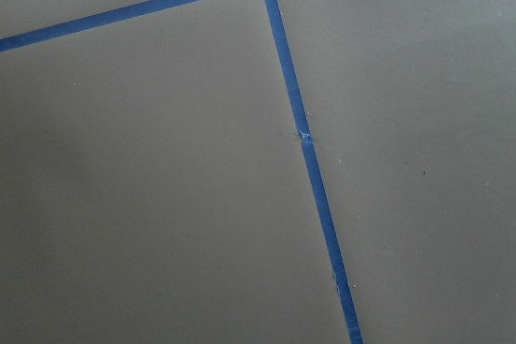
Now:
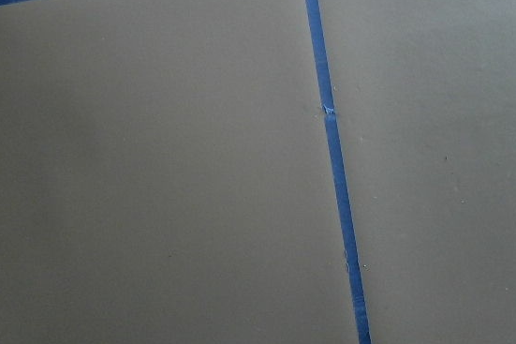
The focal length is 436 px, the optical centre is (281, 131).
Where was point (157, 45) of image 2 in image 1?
[129, 86]
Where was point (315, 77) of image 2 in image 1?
[288, 104]
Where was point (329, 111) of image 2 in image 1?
[305, 136]
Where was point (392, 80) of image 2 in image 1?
[364, 100]
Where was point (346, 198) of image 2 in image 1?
[329, 220]
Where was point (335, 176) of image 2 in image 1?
[317, 200]
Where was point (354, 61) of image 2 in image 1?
[325, 85]
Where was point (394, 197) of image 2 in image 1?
[377, 215]
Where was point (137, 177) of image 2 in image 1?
[120, 218]
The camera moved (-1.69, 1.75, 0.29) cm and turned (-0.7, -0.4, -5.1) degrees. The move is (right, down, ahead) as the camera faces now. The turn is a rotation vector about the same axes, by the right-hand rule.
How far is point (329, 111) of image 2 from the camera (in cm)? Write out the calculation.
Same point in image 1: (305, 136)
Lens distortion: small
With the camera's turn undone = (305, 136) rotated by (0.7, 0.4, 5.1) degrees = (308, 133)
Shift in y = 133 - 111 = 22 px
Pixels from centre = 133 - 131 = 2 px
Depth = (focal length * move down - pixels from centre * move ahead) / shift = (436 * 1.75 - 2 * 0.29) / 22 = (763 - 0.58) / 22 = 762.42 / 22 = 34.7 cm
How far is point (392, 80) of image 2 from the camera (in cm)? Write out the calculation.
Same point in image 1: (364, 100)
Lens distortion: small
With the camera's turn undone = (364, 100) rotated by (0.7, 0.4, 5.1) degrees = (370, 102)
Shift in x = 370 - 392 = -22 px
Pixels from centre = 370 - 281 = 89 px
Depth = (focal length * move right - pixels from centre * move ahead) / shift = (436 * (-1.69) - 89 * 0.29) / (-22) = (-736.84 - 25.81) / (-22) = -762.65 / (-22) = 34.7 cm
